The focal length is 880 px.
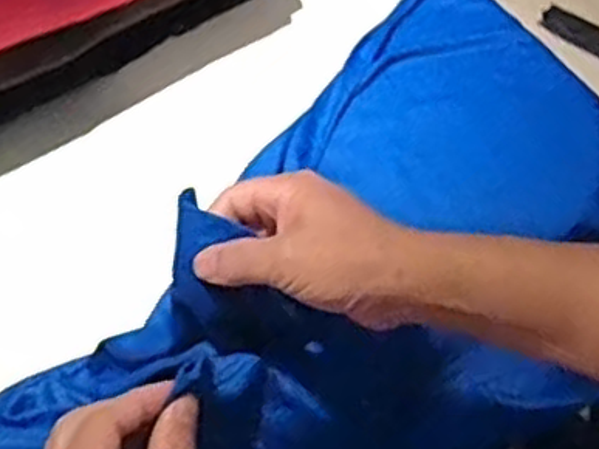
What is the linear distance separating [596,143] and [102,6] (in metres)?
0.380

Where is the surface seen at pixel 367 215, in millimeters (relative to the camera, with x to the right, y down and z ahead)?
(39, -5, 497)

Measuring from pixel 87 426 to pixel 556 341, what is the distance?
238 mm

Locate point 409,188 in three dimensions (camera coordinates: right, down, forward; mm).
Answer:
(83, -27, 659)

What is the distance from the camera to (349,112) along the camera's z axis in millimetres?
677

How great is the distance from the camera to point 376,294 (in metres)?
0.478

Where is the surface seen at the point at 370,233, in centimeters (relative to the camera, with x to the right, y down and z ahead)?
(4.0, 0.4, 48.7)

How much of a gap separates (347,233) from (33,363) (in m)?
0.264

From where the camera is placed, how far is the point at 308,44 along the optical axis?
722 millimetres

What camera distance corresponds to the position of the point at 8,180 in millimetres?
741

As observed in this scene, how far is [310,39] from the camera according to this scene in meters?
0.724

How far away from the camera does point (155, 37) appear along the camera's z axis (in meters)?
0.730

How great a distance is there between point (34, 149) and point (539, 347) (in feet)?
1.493

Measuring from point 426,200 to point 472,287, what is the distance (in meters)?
0.202

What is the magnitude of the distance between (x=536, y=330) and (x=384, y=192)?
0.231 meters

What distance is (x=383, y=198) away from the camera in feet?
2.170

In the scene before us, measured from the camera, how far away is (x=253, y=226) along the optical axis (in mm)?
535

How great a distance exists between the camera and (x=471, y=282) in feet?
1.509
